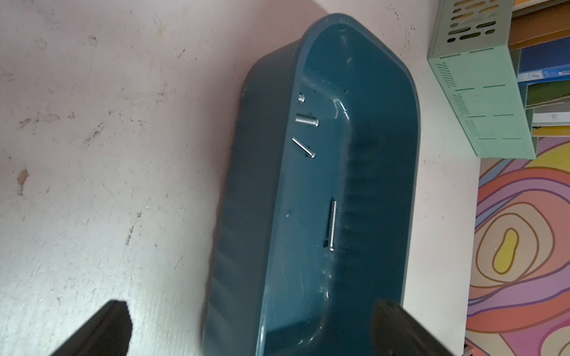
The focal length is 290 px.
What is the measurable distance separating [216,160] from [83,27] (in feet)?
0.332

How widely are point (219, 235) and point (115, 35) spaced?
127 millimetres

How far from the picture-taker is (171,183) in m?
0.170

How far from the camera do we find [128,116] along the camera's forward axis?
0.484 feet

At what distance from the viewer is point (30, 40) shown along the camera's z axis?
0.113 metres

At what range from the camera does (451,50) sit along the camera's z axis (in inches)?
16.74

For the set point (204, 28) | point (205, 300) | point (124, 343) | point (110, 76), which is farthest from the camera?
point (205, 300)

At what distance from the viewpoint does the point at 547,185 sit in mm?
669

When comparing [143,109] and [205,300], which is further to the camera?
[205,300]

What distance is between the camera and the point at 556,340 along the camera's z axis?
65.8cm

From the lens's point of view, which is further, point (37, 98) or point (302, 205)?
point (302, 205)

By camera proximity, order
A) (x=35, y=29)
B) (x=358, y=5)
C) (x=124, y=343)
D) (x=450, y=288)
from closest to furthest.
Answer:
(x=124, y=343), (x=35, y=29), (x=358, y=5), (x=450, y=288)

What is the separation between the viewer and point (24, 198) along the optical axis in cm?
11.9

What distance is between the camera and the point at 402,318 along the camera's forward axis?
0.293ft

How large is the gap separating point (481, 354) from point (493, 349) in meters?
0.027

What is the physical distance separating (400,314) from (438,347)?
0.012 m

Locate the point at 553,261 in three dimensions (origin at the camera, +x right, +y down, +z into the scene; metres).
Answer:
(0.518, 0.149, 0.662)

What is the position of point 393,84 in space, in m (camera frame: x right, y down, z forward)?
(0.088, -0.074, 0.253)

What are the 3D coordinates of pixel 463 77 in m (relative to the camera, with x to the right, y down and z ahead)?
(0.257, -0.140, 0.456)

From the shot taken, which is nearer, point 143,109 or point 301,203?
point 143,109

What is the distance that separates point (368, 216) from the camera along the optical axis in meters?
0.291

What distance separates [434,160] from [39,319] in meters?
0.506

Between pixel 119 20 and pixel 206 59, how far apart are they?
54 millimetres
